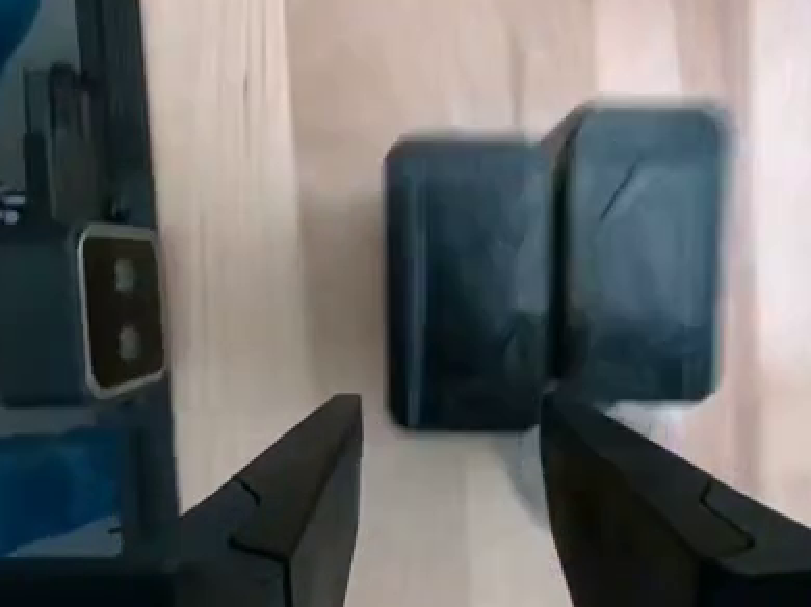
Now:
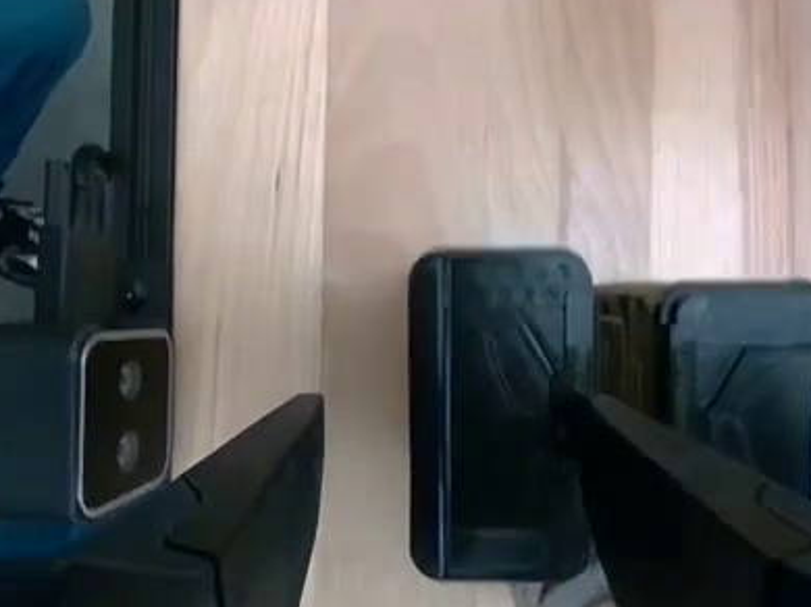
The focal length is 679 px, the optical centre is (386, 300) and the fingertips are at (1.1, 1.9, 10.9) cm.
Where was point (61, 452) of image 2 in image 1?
[67, 338]
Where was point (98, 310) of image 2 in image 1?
[87, 217]
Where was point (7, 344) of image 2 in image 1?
[6, 245]
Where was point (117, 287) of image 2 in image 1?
[102, 199]
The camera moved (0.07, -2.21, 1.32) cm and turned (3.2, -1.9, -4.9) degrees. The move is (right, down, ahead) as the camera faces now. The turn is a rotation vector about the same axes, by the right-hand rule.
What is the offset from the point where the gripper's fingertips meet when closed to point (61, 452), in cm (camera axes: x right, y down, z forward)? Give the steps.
Same point in image 1: (67, 338)
Lens distortion: small
With the camera's turn undone = (67, 338) rotated by (-3.2, 1.9, 4.9) degrees = (89, 349)
Disparity in y = 349 - 452 = -103 px
Pixels from centre = 349 - 300 = 49 px
Depth = (focal length × move down - pixels from centre × move ahead) / disparity = (679 × (-2.21) - 49 × 1.32) / (-103) = (-1500.59 - 64.68) / (-103) = -1565.27 / (-103) = 15.2 cm
Right of the camera = (x - centre x) × depth / focal length = (61 - 386) × 15.2 / 679 = -7.3 cm
Down from the camera = (y - centre y) × depth / focal length = (452 - 300) × 15.2 / 679 = 3.4 cm
Offset = (right, down, depth) - fingertips = (-7.3, 3.4, 15.2) - (1.1, 1.9, 10.9) = (-8.4, 1.5, 4.3) cm
Would the fingertips close on that exact spot? no
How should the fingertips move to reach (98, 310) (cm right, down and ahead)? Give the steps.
Same point in image 1: (87, 217)
Lens distortion: small
With the camera's turn undone = (87, 217) rotated by (-3.2, 1.9, 4.9) degrees = (122, 232)
Disparity in y = 232 - 310 = -78 px
Pixels from centre = 232 - 300 = -68 px
Depth = (focal length × move down - pixels from centre × move ahead) / disparity = (679 × (-2.21) - (-68) × 1.32) / (-78) = (-1500.59 - (-89.76)) / (-78) = -1410.83 / (-78) = 18.1 cm
Right of the camera = (x - centre x) × depth / focal length = (98 - 386) × 18.1 / 679 = -7.7 cm
Down from the camera = (y - centre y) × depth / focal length = (310 - 300) × 18.1 / 679 = 0.3 cm
Offset = (right, down, depth) - fingertips = (-7.7, 0.3, 18.1) - (1.1, 1.9, 10.9) = (-8.8, -1.6, 7.2) cm
Would the fingertips close on that exact spot? no
